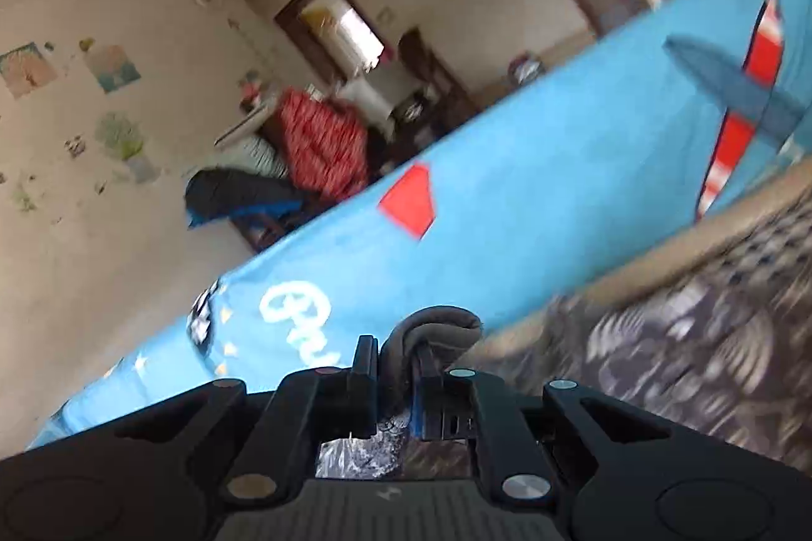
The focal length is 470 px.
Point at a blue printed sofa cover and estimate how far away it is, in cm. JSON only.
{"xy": [541, 193], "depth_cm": 36.9}
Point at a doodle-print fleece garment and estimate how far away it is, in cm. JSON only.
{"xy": [716, 356], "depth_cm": 19.6}
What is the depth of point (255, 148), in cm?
204.3
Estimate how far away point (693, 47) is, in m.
0.289
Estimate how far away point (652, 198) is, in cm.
33.1
